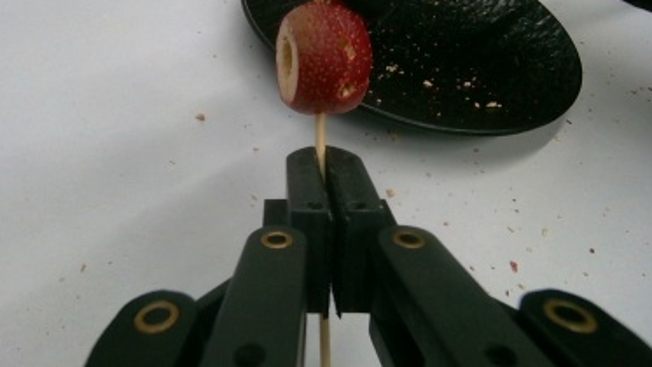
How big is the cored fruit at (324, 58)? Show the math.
Real size ≈ 2.4 cm
Endpoints: (324, 2), (324, 112)
Apparent size = 112 - 2 = 110 px
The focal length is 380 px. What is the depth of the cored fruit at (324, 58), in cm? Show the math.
Depth = focal length × real size / apparent size = 380 × 2.4 / 110 = 8.3 cm
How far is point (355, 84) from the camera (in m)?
0.083
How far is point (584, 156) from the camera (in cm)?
20.6
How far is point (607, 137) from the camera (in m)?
0.219
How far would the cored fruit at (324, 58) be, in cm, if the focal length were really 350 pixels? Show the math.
Depth = focal length × real size / apparent size = 350 × 2.4 / 110 = 7.6 cm
